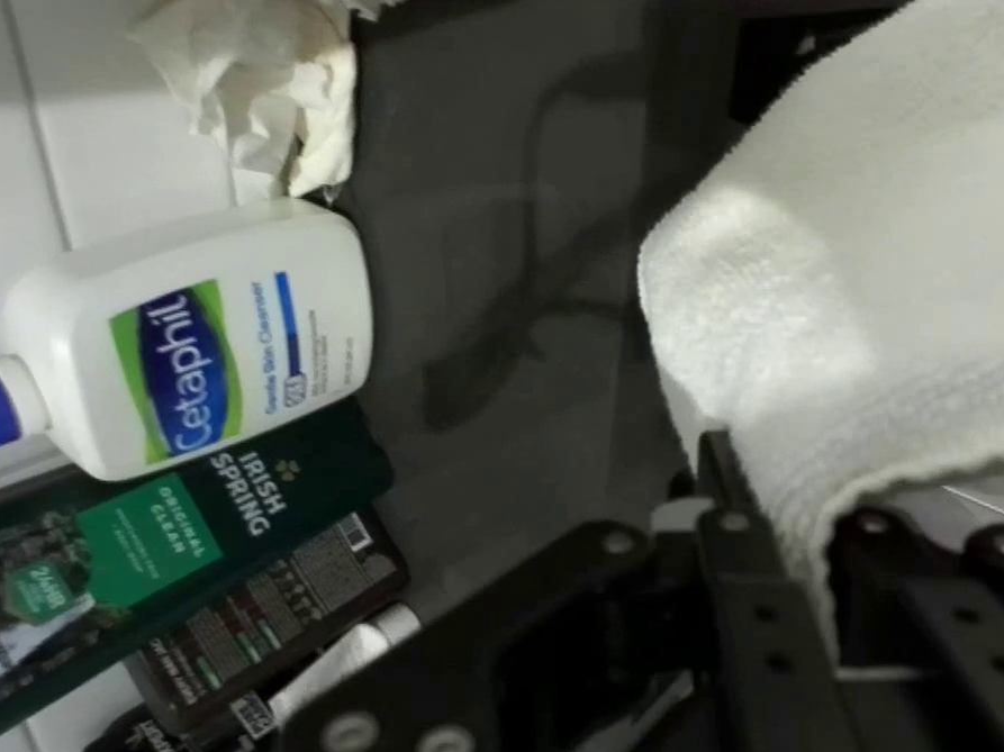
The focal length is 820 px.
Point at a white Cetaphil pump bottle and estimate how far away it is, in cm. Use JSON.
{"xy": [187, 329], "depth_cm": 33.5}
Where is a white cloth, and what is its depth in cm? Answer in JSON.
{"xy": [996, 248], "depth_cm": 13.7}
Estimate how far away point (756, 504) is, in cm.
14.0
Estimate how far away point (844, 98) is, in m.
0.15
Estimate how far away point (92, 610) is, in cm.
33.8
